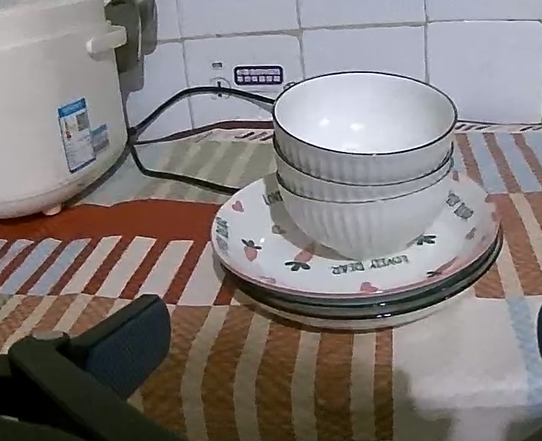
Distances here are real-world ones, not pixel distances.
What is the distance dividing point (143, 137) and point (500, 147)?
463 mm

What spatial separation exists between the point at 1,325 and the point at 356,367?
10.52 inches

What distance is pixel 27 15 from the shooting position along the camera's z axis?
0.479 meters

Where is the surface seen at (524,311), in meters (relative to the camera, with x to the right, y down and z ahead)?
(0.164, 0.062, 0.346)

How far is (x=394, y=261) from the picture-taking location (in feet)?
1.266

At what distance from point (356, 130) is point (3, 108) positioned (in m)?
0.325

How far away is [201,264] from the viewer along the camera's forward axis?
46.1 cm

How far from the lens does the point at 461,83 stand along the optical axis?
0.665m

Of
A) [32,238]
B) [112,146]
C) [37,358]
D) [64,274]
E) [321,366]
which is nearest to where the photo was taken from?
[37,358]

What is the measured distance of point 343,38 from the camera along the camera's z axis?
2.185ft

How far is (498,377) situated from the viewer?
0.301 meters

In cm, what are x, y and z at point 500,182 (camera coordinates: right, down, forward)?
(21.8, -3.5, 51.7)

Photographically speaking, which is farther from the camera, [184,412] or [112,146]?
[112,146]

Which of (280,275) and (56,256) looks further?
(56,256)

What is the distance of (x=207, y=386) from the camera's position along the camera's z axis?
33.6 cm

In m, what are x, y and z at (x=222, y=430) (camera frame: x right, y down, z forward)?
(-0.032, 0.128, 0.333)

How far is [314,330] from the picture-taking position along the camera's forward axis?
0.367 metres

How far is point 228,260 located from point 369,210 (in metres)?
0.098

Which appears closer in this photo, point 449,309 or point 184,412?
point 184,412

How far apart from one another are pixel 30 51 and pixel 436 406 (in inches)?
17.63

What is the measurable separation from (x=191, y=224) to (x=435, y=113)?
24.9 centimetres

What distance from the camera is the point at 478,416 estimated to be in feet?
0.977

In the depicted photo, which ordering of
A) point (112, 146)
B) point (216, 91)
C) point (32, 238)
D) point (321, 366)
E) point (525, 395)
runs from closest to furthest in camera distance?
point (525, 395), point (321, 366), point (32, 238), point (112, 146), point (216, 91)
